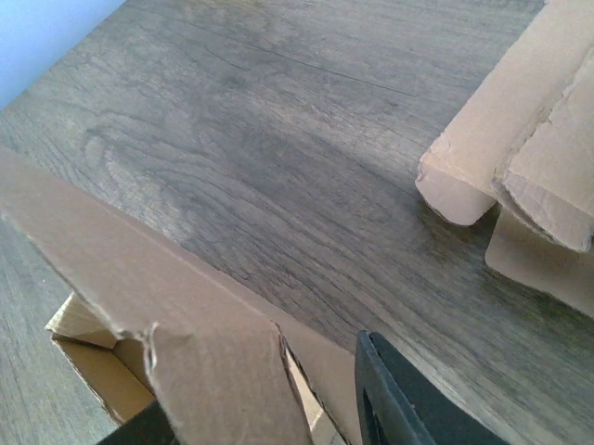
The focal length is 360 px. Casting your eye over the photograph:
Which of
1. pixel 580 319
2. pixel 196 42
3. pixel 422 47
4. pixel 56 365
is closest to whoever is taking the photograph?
pixel 580 319

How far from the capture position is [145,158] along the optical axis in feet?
1.212

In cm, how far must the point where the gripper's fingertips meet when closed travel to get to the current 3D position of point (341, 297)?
14.7

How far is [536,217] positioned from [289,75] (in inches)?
10.26

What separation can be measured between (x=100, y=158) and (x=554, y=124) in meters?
0.415

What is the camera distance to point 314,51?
365 millimetres

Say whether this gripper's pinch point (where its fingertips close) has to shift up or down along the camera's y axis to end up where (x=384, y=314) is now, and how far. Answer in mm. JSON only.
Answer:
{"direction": "down", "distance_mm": 23}

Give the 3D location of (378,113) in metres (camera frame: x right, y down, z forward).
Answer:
(0.069, -0.091, 0.301)

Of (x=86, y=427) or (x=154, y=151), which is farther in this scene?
(x=154, y=151)

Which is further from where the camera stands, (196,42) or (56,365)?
(196,42)

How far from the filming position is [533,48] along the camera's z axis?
10.88 inches

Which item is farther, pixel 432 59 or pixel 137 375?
pixel 432 59

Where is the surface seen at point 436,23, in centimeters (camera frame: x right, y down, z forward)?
(13.0, -18.2, 32.9)

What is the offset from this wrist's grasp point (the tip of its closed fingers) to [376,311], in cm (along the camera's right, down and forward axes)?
(4.9, 2.1, 13.2)

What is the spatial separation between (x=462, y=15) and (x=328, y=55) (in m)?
0.125

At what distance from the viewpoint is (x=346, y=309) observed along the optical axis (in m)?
0.234

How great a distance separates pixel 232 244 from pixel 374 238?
0.361ft

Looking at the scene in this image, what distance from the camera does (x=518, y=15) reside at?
0.303 m

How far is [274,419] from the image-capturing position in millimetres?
63

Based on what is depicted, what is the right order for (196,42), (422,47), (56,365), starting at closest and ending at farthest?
(56,365) < (422,47) < (196,42)

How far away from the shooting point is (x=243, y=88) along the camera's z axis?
0.372 meters

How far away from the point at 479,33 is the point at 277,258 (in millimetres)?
258

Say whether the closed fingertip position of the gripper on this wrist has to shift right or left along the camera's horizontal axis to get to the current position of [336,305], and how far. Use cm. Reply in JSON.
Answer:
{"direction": "right", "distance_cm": 2.5}

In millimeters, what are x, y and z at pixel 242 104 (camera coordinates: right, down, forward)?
(-52, -118, 360)

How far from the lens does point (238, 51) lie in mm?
406

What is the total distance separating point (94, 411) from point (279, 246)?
0.582ft

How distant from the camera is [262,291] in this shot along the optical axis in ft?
0.848
